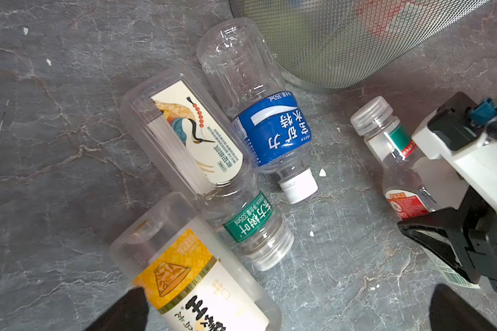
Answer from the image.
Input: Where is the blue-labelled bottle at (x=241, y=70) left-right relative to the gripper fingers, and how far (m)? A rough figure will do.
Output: Something like 0.04 meters left.
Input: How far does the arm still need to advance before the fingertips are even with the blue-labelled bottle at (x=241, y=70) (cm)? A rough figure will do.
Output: Close to 19 centimeters.
